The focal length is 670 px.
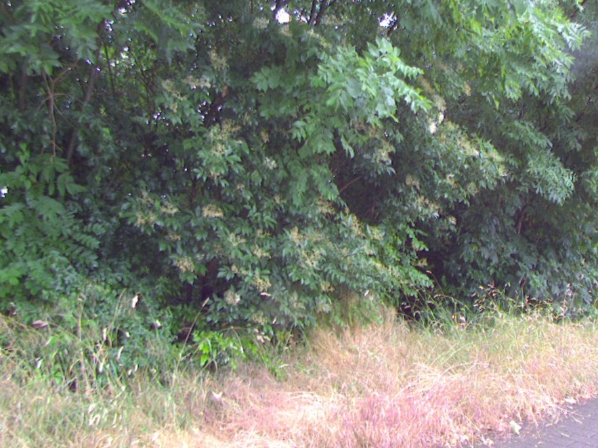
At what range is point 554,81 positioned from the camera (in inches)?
270

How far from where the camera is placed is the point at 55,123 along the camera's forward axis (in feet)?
14.5

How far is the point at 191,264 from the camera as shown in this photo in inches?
205

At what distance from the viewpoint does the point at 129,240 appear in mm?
4925

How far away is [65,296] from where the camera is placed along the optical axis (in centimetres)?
436

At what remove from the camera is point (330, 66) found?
391 centimetres

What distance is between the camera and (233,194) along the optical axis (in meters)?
4.91

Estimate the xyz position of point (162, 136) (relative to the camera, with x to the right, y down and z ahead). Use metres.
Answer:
(-0.96, -0.59, 4.74)

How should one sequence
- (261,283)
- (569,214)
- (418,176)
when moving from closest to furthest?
(261,283) < (418,176) < (569,214)

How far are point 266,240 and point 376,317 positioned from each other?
8.05 feet

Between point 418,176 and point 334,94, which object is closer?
point 334,94

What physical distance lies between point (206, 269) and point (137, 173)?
1.23 m

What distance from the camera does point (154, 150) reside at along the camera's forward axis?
5.03 m

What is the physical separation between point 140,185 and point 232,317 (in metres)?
1.12

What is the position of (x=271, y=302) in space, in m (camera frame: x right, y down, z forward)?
(-0.20, 0.57, 5.08)

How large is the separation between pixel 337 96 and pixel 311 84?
0.66 meters

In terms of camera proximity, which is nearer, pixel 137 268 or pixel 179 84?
pixel 179 84

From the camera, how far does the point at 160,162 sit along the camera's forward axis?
4.95 m

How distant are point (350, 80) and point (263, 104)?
99cm

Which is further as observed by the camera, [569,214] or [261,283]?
[569,214]

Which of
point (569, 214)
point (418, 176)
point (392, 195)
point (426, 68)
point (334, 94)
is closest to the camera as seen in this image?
point (426, 68)

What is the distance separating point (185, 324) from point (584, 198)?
5.77 meters

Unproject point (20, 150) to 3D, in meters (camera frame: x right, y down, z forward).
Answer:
(-1.81, -0.46, 4.37)
